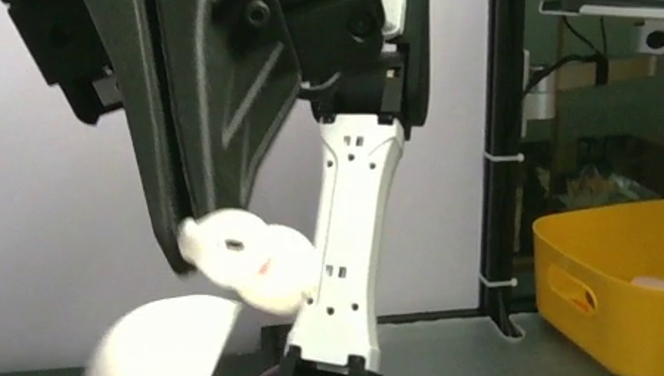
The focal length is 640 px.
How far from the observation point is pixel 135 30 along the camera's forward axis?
0.429ft

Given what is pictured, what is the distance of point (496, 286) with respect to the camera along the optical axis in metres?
0.83

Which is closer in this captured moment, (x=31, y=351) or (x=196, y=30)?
(x=196, y=30)

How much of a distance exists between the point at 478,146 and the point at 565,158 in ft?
7.45

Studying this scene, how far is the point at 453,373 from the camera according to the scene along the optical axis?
2.394 feet

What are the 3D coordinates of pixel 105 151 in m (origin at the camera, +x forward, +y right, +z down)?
(0.717, -0.263, -0.043)

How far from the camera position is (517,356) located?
0.76 m

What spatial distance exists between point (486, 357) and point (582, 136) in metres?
2.33

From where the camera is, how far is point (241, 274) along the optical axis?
0.11 meters

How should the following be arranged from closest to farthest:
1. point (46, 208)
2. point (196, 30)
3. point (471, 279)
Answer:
1. point (196, 30)
2. point (46, 208)
3. point (471, 279)

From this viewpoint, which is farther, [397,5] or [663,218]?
[663,218]

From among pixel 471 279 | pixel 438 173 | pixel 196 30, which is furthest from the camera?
pixel 471 279

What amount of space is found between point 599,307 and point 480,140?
0.22m

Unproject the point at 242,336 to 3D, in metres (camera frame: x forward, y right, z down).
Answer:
(0.815, -0.115, 0.189)

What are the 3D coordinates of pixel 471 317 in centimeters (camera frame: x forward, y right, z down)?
(84.7, 17.3, 16.4)

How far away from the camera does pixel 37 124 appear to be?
2.278ft

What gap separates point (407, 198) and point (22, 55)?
47.8 centimetres

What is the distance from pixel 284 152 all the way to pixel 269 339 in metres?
0.23

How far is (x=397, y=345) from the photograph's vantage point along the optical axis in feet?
2.56

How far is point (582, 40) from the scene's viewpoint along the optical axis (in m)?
0.79

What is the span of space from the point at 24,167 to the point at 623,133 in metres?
2.70

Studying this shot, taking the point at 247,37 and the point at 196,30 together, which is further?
the point at 247,37

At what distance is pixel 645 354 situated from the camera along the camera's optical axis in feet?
2.25
